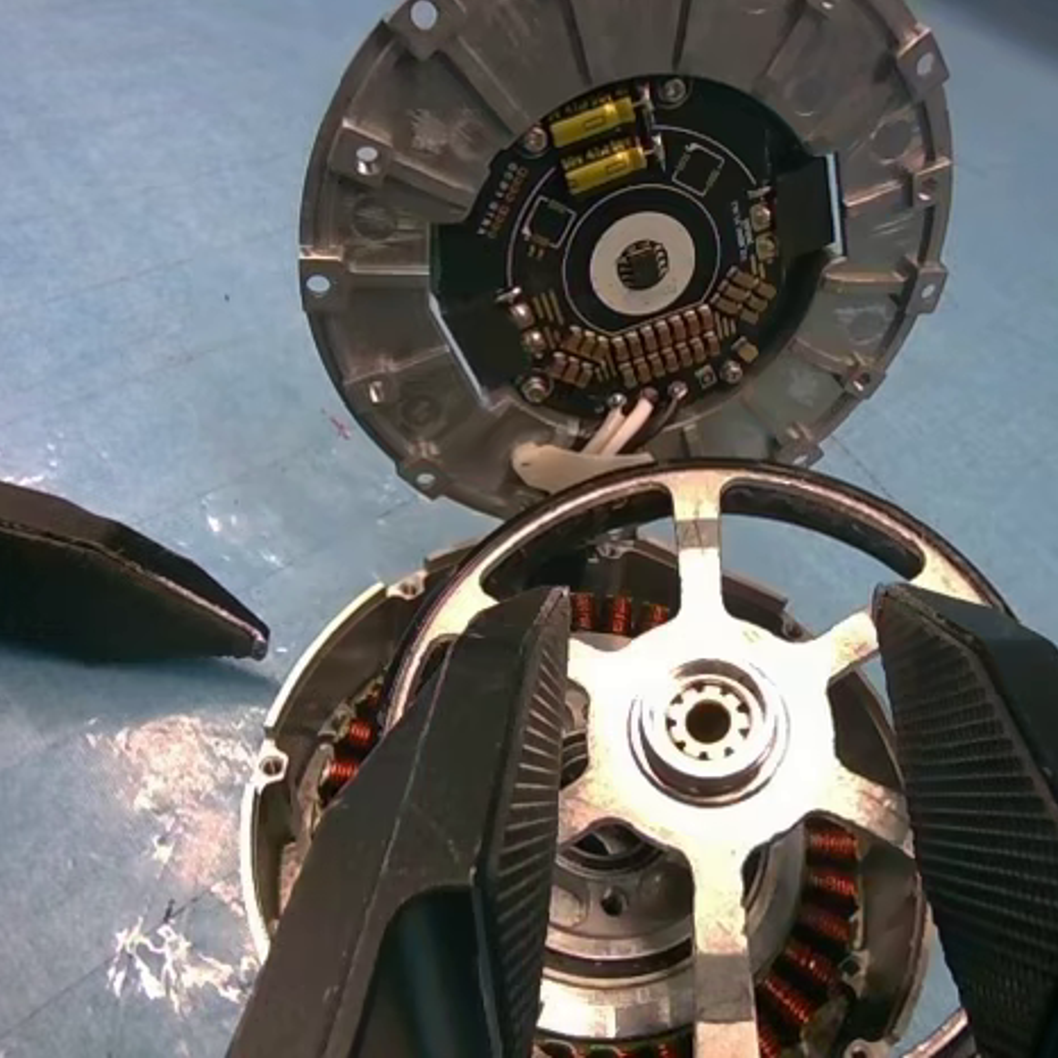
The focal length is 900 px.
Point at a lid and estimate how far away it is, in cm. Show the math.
Pixel: (627, 207)
Edges: (303, 241), (941, 241)
Apparent span = 941 − 303 = 638 px
True span ≈ 8.9 cm
Depth = focal length × true span ÷ apparent span = 900 × 8.9 ÷ 638 = 12.6 cm
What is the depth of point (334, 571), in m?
0.184
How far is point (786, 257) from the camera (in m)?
0.132
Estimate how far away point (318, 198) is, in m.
0.107
